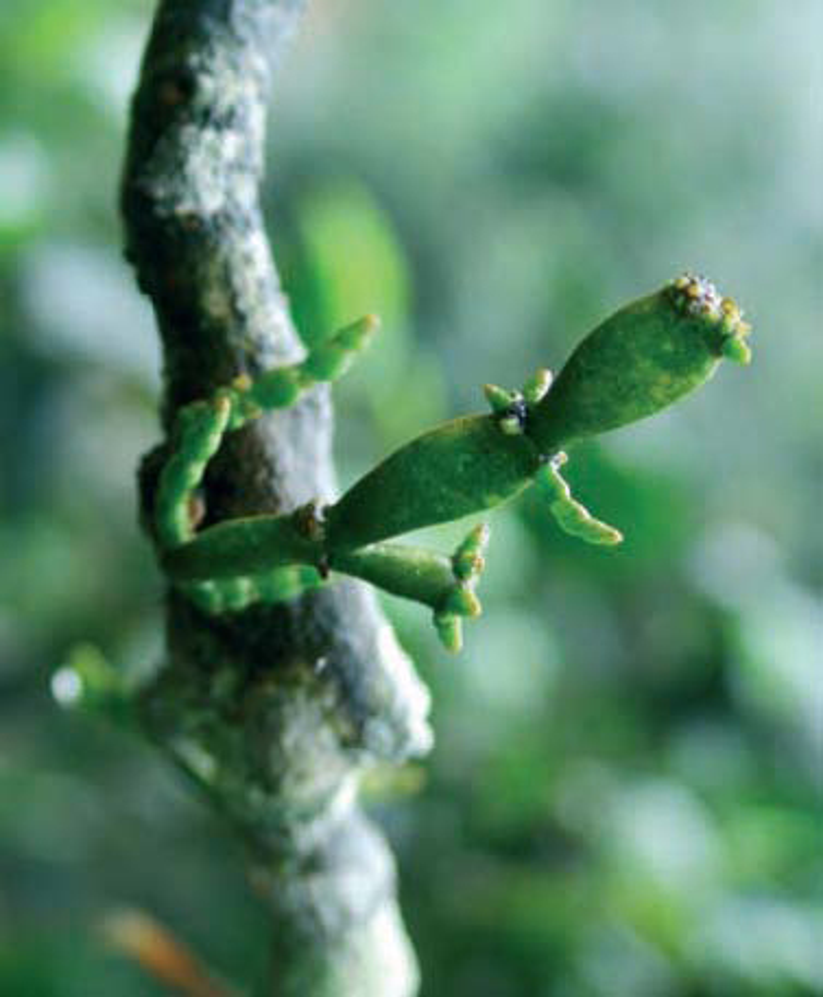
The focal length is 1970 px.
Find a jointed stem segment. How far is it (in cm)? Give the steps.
Pixel: (435, 465)
Edge pixels: (164, 566), (745, 343)
Apparent size = √((745 − 164)² + (566 − 343)²) = 622 px
Physical size ≈ 2.6 cm
Depth = focal length × physical size ÷ apparent size = 1970 × 2.6 ÷ 622 = 8.2 cm
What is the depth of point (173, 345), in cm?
9.6
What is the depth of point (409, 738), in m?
0.102
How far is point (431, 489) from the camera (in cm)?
8.2
